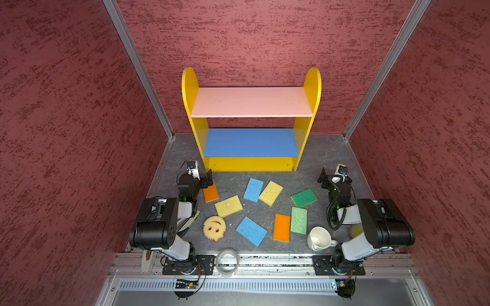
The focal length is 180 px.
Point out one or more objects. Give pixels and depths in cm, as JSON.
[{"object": "orange sponge", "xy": [282, 225], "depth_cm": 85.0}, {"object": "yellow smiley face sponge", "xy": [215, 224], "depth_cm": 82.7}]
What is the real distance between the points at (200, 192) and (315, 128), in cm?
83.4
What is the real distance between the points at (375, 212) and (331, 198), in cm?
28.7
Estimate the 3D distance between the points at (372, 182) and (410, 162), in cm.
27.2
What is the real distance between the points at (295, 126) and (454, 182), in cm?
66.6
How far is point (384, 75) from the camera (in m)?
0.931
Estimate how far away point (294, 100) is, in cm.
80.3
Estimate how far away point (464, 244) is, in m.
0.584
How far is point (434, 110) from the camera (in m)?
0.686
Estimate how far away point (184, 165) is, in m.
1.074
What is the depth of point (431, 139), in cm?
69.2
